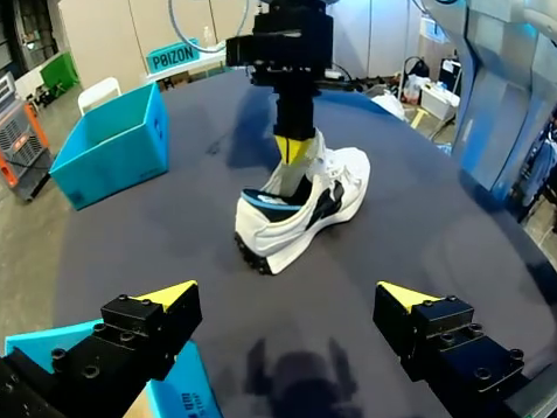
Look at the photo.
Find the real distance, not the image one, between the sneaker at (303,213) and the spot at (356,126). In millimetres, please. 409
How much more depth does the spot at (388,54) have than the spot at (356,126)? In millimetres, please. 1685
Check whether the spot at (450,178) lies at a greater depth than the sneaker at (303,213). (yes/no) Yes.
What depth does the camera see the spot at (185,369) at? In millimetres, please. 224
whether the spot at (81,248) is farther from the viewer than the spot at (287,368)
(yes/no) Yes.
